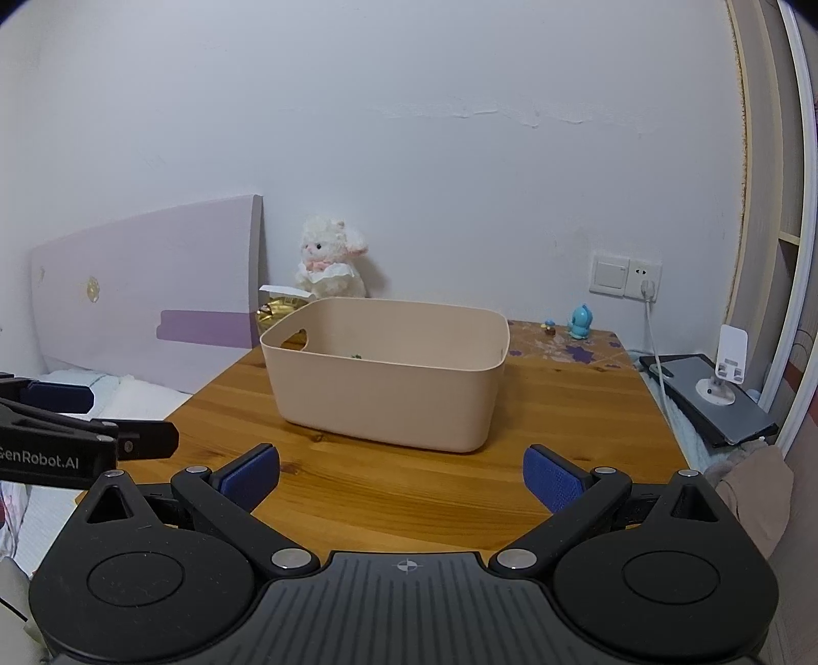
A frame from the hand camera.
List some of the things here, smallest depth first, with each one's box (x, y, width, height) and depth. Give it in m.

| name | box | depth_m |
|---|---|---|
| beige plastic storage bin | [261, 298, 248, 154] | 0.388 |
| white phone stand | [696, 325, 51, 81] | 0.537 |
| white power outlet | [624, 259, 38, 42] | 0.736 |
| blue figurine | [569, 304, 24, 35] | 0.746 |
| small gold object | [256, 293, 52, 54] | 0.757 |
| white light switch | [589, 256, 40, 40] | 0.760 |
| white plush toy | [296, 216, 72, 82] | 0.780 |

